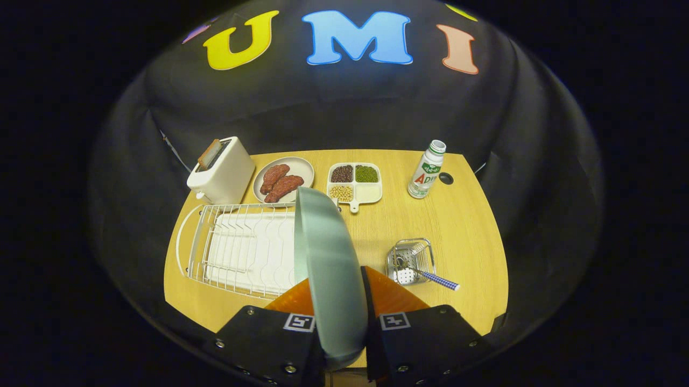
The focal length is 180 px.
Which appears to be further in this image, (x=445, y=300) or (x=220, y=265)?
(x=220, y=265)

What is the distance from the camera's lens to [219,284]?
0.315 meters

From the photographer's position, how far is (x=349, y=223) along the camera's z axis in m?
0.444

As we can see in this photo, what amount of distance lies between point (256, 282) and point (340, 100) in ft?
2.225

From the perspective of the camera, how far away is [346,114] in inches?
22.65

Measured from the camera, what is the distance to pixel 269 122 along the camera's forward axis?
566mm

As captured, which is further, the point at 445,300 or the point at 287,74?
the point at 287,74

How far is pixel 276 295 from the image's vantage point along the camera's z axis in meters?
0.315

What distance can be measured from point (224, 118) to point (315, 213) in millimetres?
725

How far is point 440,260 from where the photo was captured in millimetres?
370

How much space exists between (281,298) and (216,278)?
1.397 ft

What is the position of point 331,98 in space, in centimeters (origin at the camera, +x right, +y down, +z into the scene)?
(-6.5, -40.6, 51.0)

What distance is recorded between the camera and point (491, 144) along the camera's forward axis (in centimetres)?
63.9

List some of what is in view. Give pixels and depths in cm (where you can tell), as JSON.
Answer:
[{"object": "pale grey-green round plate", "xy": [328, 269], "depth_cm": 8.0}, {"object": "white plastic bottle", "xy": [426, 170], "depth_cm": 38.8}, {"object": "white toaster", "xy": [221, 170], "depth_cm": 36.8}, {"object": "small square metal mesh basket", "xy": [412, 257]}, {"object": "spoon", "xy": [426, 274]}, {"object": "white four-compartment tray", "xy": [354, 183], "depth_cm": 50.0}]

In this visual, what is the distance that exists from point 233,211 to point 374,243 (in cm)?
41.4

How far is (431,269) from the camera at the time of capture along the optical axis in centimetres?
35.6

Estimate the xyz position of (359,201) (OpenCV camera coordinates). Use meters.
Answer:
(0.026, 0.004, 0.468)

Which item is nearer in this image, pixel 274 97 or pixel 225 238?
pixel 225 238
